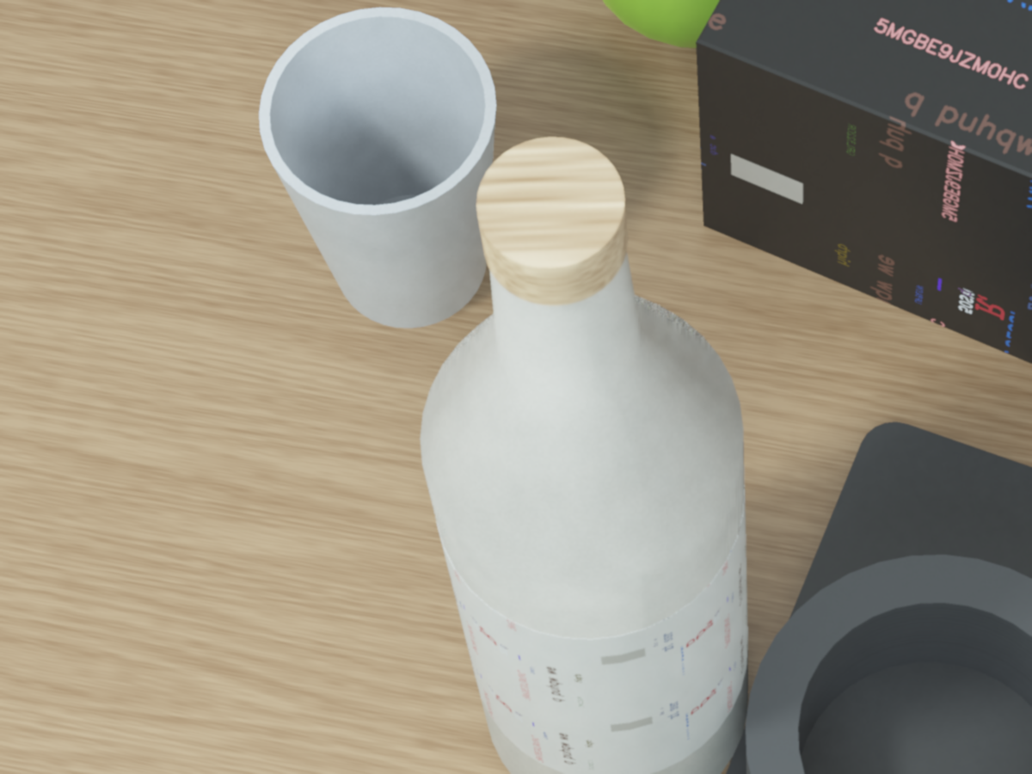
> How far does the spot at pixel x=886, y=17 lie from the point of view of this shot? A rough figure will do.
~873 millimetres
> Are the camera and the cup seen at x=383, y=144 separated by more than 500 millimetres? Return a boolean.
True
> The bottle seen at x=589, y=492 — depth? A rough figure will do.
~708 millimetres
